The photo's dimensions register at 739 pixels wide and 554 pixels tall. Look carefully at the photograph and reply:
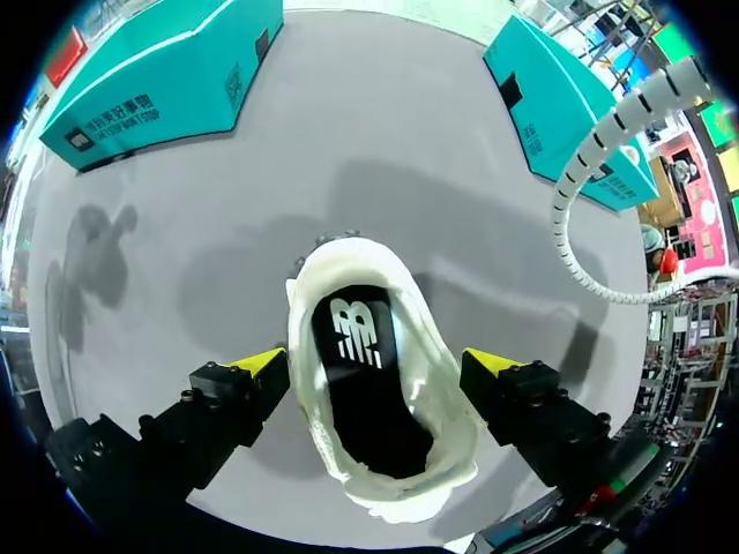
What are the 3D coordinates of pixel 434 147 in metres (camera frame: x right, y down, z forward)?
(0.070, -0.140, 0.259)

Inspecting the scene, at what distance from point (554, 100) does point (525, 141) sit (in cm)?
8.8

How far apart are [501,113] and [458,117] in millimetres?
102

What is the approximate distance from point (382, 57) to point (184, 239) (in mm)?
365

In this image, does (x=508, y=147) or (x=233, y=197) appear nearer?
(x=233, y=197)

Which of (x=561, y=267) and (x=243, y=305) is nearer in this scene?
(x=243, y=305)

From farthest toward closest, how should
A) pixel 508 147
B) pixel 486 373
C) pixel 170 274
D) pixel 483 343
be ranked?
pixel 508 147 → pixel 483 343 → pixel 170 274 → pixel 486 373

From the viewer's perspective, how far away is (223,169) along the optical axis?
0.681 feet

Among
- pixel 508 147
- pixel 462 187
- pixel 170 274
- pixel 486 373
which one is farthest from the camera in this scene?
pixel 508 147

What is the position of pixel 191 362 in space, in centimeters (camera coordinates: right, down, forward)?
(-17.9, 9.5, 17.5)

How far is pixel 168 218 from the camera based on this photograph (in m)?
0.188

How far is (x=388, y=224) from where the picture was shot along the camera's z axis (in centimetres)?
23.3

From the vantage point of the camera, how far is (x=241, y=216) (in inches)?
8.12

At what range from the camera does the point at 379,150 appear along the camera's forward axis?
0.800 ft

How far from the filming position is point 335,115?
24.0 centimetres

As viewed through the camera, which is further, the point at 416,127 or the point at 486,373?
the point at 416,127

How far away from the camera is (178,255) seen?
0.187 meters

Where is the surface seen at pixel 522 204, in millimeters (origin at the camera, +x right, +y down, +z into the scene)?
(196, -81, 276)

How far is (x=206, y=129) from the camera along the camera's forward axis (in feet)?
0.652

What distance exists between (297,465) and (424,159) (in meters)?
0.359

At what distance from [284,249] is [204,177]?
12.7 centimetres

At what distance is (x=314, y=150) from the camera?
0.229 m

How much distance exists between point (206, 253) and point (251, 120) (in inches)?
6.26
